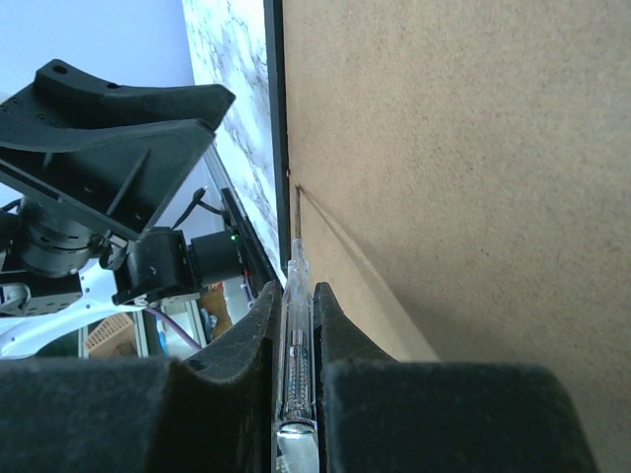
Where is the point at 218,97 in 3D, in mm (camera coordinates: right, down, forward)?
(-58, -82, 221)

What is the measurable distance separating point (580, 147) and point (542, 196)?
1.2 cm

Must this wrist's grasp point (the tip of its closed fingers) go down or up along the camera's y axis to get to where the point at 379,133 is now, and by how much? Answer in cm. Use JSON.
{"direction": "up", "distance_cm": 5.5}

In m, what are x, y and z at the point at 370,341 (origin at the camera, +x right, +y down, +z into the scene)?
(0.012, 0.023, 0.088)

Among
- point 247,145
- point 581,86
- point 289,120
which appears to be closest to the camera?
point 581,86

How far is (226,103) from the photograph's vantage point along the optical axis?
0.731ft

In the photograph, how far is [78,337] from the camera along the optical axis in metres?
2.411

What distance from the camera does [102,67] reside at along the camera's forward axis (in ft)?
1.796

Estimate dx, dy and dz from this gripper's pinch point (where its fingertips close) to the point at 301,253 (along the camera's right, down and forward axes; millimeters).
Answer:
(-2, -13, 19)

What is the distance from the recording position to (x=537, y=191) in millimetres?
79

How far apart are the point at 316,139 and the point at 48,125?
0.523 ft

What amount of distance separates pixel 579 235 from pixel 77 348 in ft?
9.433

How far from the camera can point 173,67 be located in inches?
23.01

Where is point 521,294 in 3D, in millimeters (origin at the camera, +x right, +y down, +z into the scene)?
(47, 13, 89)

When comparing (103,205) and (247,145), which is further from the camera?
(247,145)

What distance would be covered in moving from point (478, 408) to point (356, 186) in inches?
4.99

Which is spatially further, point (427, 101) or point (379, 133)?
point (379, 133)

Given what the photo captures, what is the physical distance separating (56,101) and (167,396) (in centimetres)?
26.0

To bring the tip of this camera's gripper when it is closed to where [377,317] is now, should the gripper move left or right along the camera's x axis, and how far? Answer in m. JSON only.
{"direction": "right", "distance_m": 0.031}

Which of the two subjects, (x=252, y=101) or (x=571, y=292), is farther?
(x=252, y=101)

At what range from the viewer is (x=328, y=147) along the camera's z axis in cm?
16.8

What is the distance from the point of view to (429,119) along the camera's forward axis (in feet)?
0.339

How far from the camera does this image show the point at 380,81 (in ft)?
0.393

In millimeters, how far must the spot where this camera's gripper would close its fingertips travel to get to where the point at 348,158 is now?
55

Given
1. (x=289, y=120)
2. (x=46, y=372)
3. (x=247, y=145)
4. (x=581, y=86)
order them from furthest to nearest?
(x=247, y=145) > (x=289, y=120) > (x=581, y=86) > (x=46, y=372)

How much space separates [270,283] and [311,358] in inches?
1.58

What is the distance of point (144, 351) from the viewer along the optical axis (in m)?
2.321
